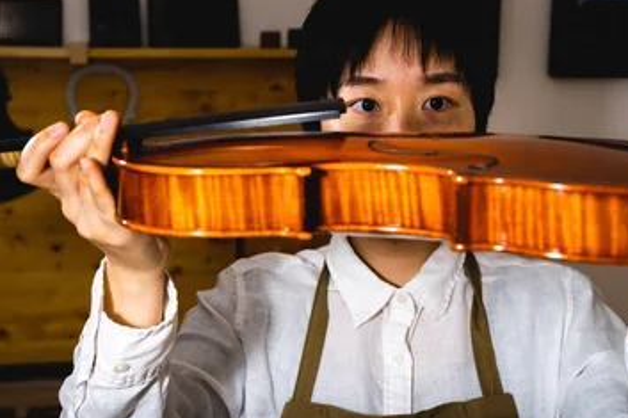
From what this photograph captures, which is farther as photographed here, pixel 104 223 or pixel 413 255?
pixel 413 255

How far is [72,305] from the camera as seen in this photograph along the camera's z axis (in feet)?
8.71

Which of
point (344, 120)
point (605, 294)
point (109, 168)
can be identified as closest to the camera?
point (109, 168)

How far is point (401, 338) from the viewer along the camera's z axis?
1.23 m

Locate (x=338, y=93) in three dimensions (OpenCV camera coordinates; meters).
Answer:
(0.04, -0.18, 1.18)

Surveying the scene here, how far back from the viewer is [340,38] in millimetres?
1195

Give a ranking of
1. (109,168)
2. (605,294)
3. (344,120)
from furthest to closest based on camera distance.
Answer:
(605,294), (344,120), (109,168)

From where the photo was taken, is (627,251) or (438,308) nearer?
(627,251)

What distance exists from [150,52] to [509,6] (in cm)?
108

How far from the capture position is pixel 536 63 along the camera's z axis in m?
2.24

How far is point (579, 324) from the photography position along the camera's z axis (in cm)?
125

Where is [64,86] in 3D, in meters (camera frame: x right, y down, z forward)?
(-0.82, -0.40, 2.52)

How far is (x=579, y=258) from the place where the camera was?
0.67m

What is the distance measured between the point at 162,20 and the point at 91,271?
0.88 m

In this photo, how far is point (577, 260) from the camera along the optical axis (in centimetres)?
68

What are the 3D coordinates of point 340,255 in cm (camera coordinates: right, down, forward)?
(4, 7, 126)

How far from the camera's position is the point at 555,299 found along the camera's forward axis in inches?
50.6

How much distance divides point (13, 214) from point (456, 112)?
1.86 meters

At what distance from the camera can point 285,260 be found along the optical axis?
133 centimetres

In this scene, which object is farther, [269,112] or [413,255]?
[413,255]

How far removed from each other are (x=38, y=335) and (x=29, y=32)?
3.32ft

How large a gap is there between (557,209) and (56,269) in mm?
2241

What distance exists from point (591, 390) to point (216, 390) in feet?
1.77
